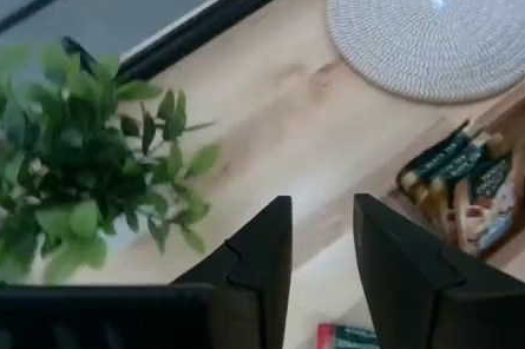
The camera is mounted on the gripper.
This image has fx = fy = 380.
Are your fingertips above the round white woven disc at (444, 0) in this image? no
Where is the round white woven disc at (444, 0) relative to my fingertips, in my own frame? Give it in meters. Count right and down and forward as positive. [+0.127, -0.063, +0.270]
